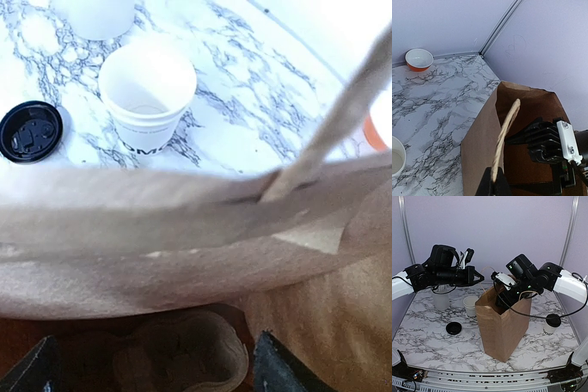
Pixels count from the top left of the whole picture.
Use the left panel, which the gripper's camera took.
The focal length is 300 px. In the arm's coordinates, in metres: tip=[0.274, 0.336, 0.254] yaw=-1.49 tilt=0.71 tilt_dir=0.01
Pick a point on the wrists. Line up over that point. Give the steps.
Wrists: at (15, 386)
Spot straight below the gripper: (143, 301)
Gap right in the picture ≈ -0.038 m
Gap up in the picture ≈ -0.004 m
Picture right, in the arm's axes = (cos(yaw), sin(yaw)) = (cos(-1.49), sin(-1.49)) = (0.081, -0.997)
Picture up, in the arm's axes = (-sin(yaw), cos(yaw)) = (0.997, 0.081)
Move = gap right * picture right + gap up * picture up = -0.038 * (0.081, -0.997) + (-0.004) * (0.997, 0.081) = (-0.007, 0.038) m
Target = tip + move = (0.274, 0.336) + (-0.007, 0.038) = (0.267, 0.374) m
Distance to move = sqrt((-0.007)^2 + 0.038^2) = 0.039 m
Lined up before the move (within 0.02 m)? 0.039 >= 0.02, so no
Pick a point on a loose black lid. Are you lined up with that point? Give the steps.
Loose black lid: at (29, 132)
Spot straight below the gripper: (143, 301)
Gap right in the picture ≈ -0.151 m
Gap up in the picture ≈ 0.210 m
Picture right, in the arm's axes = (cos(yaw), sin(yaw)) = (cos(-1.49), sin(-1.49)) = (0.081, -0.997)
Picture up, in the arm's axes = (-sin(yaw), cos(yaw)) = (0.997, 0.081)
Move = gap right * picture right + gap up * picture up = -0.151 * (0.081, -0.997) + 0.210 * (0.997, 0.081) = (0.197, 0.168) m
Target = tip + move = (0.274, 0.336) + (0.197, 0.168) = (0.471, 0.504) m
Distance to move = sqrt(0.197^2 + 0.168^2) = 0.259 m
Lined up (within 0.02 m)? 0.259 >= 0.02, so no
